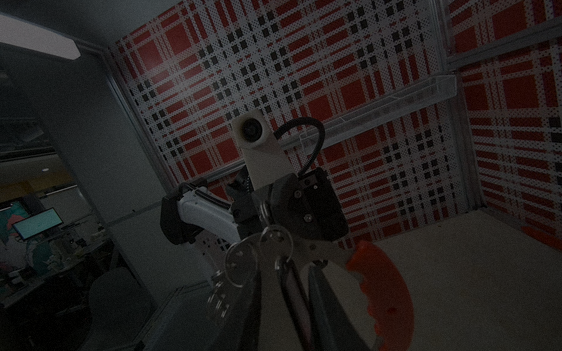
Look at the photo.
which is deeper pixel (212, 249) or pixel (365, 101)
Pixel (365, 101).
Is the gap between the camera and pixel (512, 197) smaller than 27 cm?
No.
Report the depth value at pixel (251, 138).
19.7 cm.
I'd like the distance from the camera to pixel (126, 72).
69.4 cm.
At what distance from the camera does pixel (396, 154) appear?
69.5 cm.
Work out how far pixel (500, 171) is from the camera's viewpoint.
58.3 cm.
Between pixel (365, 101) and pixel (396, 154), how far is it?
20.8 cm.
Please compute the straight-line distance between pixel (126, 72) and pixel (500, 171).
124.9 cm.
